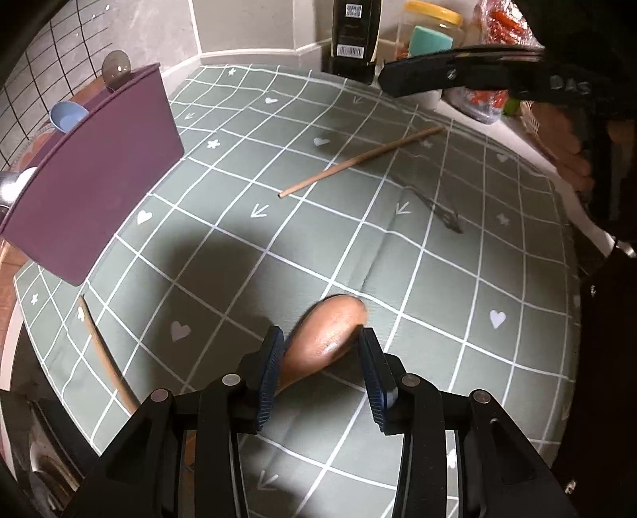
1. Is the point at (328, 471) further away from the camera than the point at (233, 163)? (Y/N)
N
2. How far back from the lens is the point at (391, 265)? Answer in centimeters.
~15.2 cm
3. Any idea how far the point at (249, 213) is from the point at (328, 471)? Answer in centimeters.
~17.6 cm
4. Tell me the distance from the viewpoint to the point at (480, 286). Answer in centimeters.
~14.8 cm
